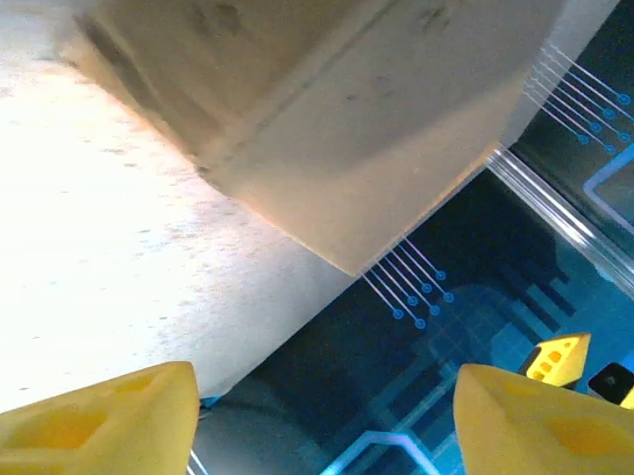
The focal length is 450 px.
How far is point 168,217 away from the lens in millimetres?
208

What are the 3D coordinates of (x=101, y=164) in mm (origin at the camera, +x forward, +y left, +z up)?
(152, 73, 25)

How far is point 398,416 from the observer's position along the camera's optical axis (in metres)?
0.78

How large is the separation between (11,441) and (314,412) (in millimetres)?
779

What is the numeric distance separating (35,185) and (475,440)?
0.14 meters

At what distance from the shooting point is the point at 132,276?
22.8cm

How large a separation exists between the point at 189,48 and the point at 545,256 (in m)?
0.89

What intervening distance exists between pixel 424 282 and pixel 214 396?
0.42 m

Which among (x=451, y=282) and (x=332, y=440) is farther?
(x=451, y=282)

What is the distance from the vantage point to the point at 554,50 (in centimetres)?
49.2

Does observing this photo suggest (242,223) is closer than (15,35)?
No

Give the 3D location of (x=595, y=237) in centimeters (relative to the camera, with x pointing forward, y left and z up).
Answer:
(82.7, -51.3, 0.0)

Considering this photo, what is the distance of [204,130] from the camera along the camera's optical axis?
0.10 metres

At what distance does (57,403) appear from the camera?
0.07 meters

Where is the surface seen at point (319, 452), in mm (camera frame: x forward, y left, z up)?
(772, -4, -363)

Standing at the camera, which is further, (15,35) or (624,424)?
(15,35)

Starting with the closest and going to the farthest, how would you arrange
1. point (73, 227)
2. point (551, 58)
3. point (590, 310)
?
1. point (73, 227)
2. point (551, 58)
3. point (590, 310)

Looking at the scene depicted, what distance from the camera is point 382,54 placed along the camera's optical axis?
0.11 m

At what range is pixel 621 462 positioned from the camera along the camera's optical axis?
0.188 feet

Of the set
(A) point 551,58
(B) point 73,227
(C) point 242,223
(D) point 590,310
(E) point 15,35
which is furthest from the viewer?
(D) point 590,310

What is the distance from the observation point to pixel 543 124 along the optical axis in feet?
2.51

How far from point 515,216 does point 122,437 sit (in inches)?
36.20

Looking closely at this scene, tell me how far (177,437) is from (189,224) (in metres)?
0.15
